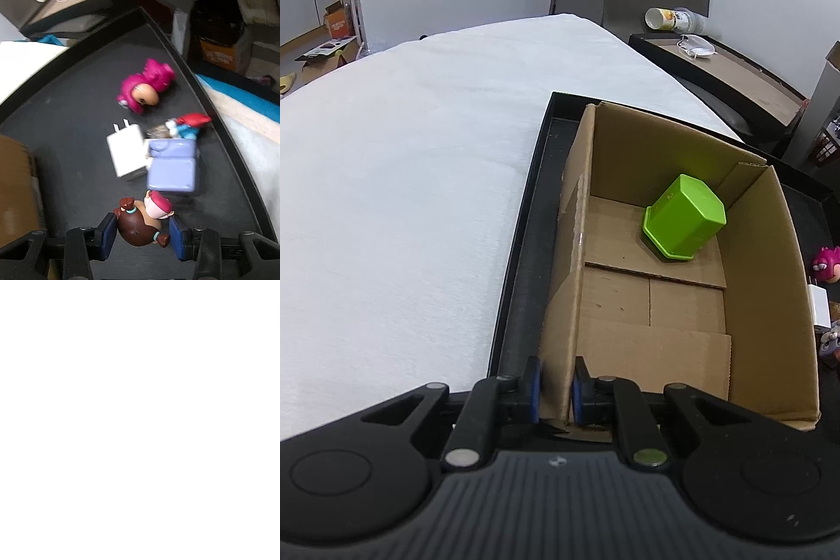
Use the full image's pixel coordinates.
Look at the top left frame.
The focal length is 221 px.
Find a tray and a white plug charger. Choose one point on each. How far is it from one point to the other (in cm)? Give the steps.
Tray: pixel (66, 124), depth ≈ 26.4 cm
White plug charger: pixel (126, 155), depth ≈ 20.3 cm
Offset in the image plane ≈ 9.3 cm
Depth offset = 26.4 - 20.3 = 6.1 cm
Straight-line distance = √(offset in the image plane² + depth offset²) = √(9.3² + 6.1²) = 11.1 cm
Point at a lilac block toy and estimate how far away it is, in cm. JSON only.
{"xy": [173, 171], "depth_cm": 16.4}
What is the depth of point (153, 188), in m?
0.167
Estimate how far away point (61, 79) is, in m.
0.289
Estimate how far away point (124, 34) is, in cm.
26.5
